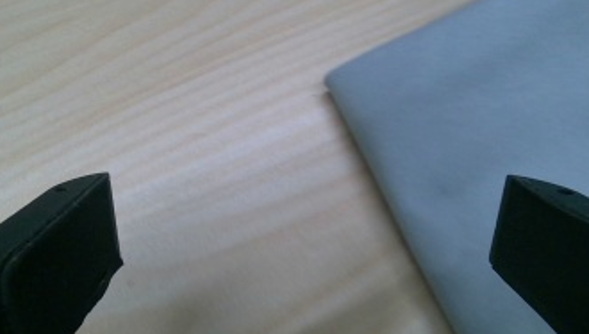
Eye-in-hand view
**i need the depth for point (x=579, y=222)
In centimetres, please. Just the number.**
6.5

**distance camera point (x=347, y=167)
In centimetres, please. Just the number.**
14.0

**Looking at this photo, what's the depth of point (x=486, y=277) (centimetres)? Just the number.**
9.8

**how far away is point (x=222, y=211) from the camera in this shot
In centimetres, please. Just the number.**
13.0

